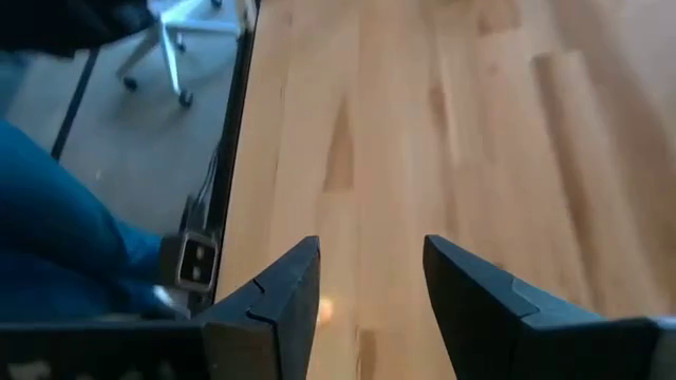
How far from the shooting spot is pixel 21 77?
1.949m

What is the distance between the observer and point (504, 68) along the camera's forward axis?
0.346 metres

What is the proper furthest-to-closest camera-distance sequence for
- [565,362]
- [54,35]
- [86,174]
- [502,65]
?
[86,174], [54,35], [502,65], [565,362]

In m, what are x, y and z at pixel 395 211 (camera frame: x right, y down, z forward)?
(0.046, 0.020, 0.313)

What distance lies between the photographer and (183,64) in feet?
5.433

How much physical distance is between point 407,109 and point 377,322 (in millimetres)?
208

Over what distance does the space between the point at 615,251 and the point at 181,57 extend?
1.881m

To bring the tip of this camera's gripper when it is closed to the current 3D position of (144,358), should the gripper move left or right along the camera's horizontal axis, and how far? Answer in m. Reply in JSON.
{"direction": "left", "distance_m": 0.031}

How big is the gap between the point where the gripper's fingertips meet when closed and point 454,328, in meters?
0.034

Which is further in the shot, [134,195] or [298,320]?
[134,195]

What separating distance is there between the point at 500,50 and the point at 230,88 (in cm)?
31.0

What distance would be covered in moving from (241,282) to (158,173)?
4.363ft

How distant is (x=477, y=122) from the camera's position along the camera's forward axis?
32.9cm

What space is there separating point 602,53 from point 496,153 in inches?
5.87

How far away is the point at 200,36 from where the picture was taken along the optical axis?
170.5 centimetres

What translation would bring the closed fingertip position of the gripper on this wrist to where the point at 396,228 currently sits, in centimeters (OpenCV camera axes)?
(3.6, 1.6, 19.8)

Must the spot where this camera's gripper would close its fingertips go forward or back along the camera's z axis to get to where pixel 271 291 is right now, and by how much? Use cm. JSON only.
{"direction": "back", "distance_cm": 4.1}

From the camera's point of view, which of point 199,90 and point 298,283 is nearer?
point 298,283

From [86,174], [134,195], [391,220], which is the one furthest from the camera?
[86,174]

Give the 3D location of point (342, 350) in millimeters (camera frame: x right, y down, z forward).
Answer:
(-2, 131, 278)

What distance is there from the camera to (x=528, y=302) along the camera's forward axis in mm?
64

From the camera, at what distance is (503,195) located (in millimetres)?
298

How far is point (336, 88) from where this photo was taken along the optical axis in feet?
1.250

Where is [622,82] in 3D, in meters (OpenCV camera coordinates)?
(0.257, -0.099, 0.313)

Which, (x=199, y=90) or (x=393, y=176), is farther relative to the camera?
(x=199, y=90)

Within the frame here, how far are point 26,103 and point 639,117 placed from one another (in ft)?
8.352

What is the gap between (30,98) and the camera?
6.064 feet
